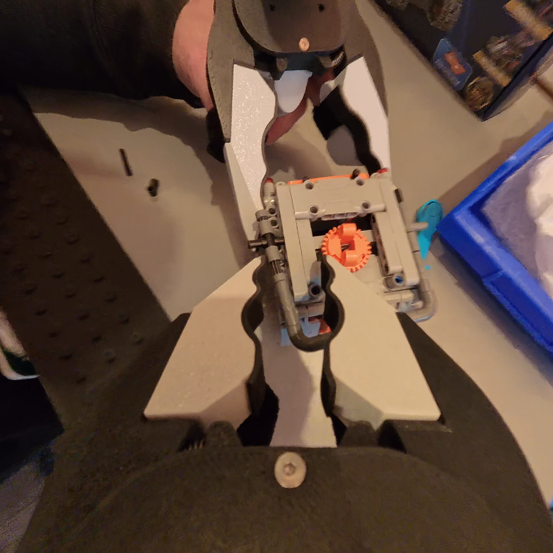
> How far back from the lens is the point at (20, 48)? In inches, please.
That's 9.4 inches.
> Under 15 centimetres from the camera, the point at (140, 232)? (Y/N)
N
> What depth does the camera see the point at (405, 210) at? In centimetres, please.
Maybe 15.9 centimetres.
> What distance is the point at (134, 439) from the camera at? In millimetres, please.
Maybe 59 millimetres.
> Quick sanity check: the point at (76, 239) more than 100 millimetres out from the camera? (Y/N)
Y
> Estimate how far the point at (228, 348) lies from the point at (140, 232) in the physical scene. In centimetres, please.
They're about 23.2 centimetres apart.
